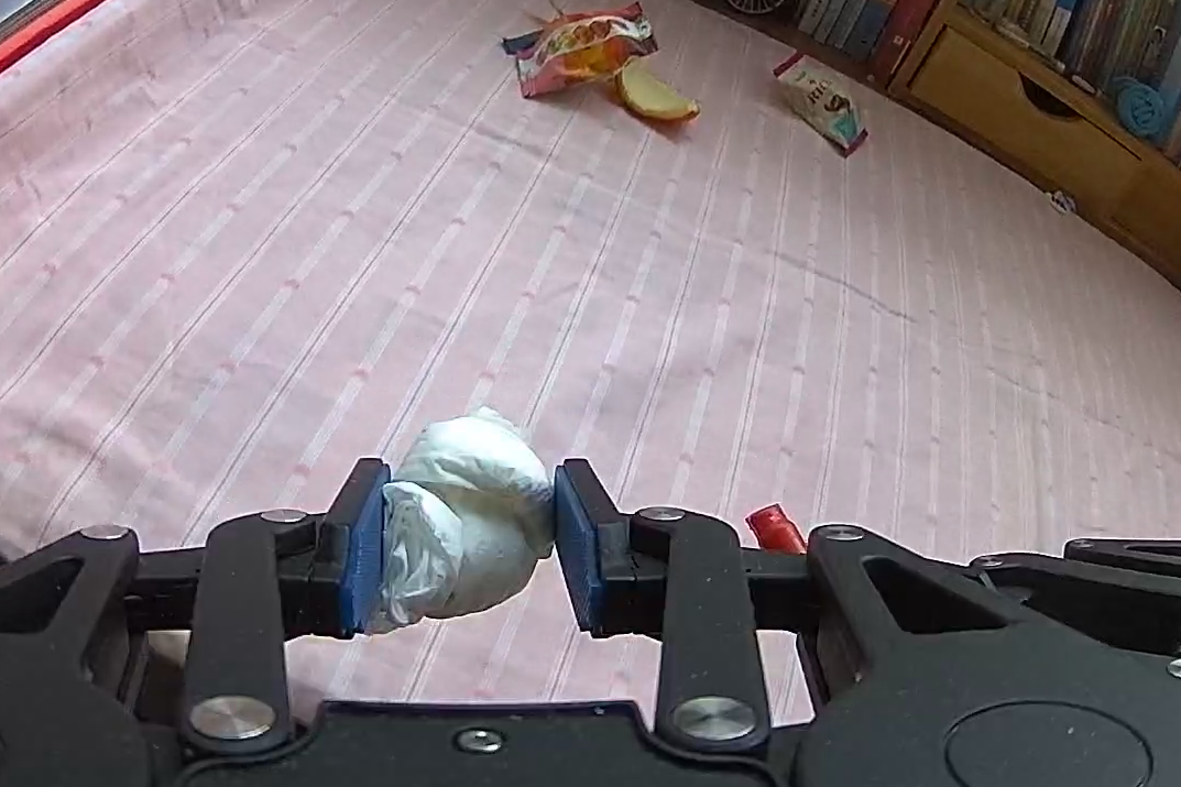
**Question:** Can you estimate how long the colourful snack wrapper seen at (566, 52) is? Use a full sentence.
**Answer:** At its longest, the colourful snack wrapper seen at (566, 52) measures roughly 8.2 cm.

**Question:** What's the depth of the white tissue seen at (468, 503) in this frame? Use a full sentence.
**Answer:** In camera coordinates, the white tissue seen at (468, 503) has a depth of 14.2 cm.

